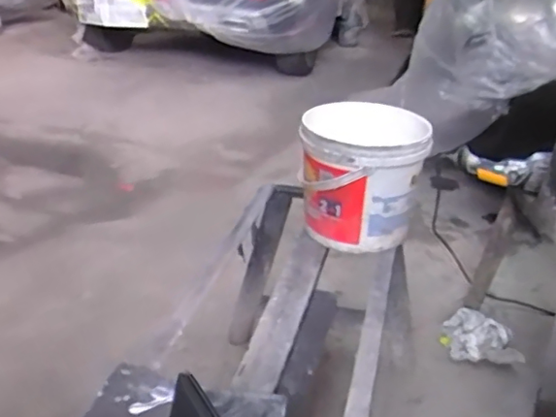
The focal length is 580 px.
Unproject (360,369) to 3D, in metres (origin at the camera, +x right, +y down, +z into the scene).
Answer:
(0.096, 0.188, 0.677)

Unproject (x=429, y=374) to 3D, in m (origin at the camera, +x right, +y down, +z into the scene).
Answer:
(0.305, 0.335, 1.166)

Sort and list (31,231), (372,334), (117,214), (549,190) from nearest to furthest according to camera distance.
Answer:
1. (372,334)
2. (549,190)
3. (31,231)
4. (117,214)

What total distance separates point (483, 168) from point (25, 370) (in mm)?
1021

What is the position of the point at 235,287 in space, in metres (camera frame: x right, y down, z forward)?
(-0.088, 0.163, 1.208)

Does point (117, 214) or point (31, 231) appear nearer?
point (31, 231)

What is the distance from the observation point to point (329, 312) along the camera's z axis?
1.14 metres

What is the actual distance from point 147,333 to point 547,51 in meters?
1.18

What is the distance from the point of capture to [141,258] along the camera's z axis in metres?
1.64

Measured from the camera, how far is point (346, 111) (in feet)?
3.00

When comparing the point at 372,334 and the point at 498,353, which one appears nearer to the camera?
the point at 372,334

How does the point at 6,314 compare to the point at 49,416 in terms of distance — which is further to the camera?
the point at 6,314

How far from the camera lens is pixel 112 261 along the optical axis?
5.384 ft

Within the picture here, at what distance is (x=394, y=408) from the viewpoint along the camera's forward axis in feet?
3.54

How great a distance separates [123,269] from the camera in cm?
160.5

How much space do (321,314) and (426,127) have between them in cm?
44.4

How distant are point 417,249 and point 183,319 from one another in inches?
40.20

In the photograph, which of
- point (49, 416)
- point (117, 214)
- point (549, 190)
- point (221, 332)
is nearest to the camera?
point (549, 190)

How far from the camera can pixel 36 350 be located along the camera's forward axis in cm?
132.7

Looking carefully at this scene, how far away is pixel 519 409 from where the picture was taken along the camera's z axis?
1.03 metres

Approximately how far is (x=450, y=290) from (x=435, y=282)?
58 millimetres

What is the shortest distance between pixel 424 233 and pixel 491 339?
49.8 cm

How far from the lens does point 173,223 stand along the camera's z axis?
71.57 inches
